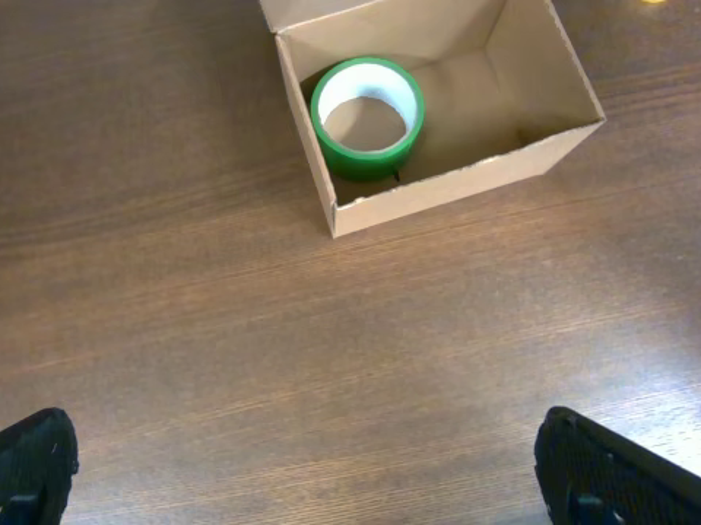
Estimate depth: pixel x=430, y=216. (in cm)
Its depth is about 41.8 cm.
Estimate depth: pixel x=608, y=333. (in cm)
Its depth is about 40.2 cm.
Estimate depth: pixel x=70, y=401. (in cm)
Its depth is about 38.2 cm.
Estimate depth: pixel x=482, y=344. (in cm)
Its depth is about 39.8 cm.
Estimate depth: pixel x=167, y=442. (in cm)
Its depth is about 37.8 cm.
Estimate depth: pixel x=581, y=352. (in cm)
Its depth is about 39.9 cm.
